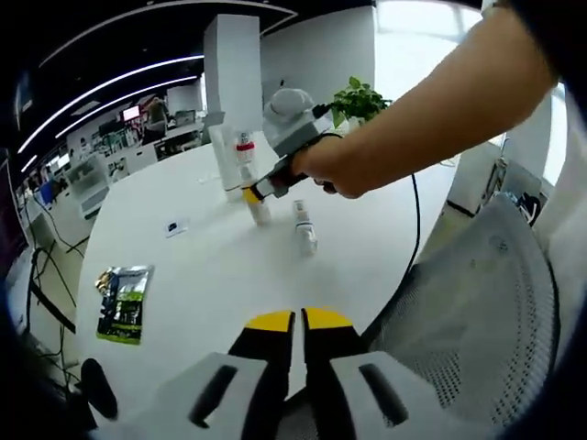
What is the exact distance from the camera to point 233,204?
435 mm

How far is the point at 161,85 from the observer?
10.702 feet

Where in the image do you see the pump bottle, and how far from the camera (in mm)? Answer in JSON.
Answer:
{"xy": [260, 212], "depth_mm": 349}

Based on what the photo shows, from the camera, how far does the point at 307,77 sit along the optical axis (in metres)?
2.48

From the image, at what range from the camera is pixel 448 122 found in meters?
0.10

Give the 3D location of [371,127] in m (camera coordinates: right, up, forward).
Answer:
(0.066, 0.082, 0.148)

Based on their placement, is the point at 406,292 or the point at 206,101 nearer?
the point at 406,292

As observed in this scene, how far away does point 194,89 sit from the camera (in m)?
3.92

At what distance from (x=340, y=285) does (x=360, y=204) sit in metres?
0.23

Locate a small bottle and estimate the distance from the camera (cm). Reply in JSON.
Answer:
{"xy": [304, 231], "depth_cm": 31.1}

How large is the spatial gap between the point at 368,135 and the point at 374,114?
0.93 metres

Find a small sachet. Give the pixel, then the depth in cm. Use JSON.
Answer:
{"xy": [172, 225], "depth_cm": 37.0}

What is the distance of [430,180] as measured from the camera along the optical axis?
21.78 inches

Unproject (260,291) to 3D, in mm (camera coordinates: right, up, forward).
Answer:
(-51, -98, 252)

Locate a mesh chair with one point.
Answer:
(486,302)

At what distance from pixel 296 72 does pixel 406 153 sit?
3.42 meters

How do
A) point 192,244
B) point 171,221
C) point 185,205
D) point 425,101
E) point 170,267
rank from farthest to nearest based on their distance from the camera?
point 185,205
point 171,221
point 192,244
point 170,267
point 425,101

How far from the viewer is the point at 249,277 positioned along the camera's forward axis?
27.2cm

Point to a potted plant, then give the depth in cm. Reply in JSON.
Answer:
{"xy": [359, 101], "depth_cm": 84.2}

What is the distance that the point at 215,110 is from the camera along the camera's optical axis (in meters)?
2.40

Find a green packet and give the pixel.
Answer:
(122, 302)

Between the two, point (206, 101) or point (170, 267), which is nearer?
point (170, 267)

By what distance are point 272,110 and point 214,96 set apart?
2.94m
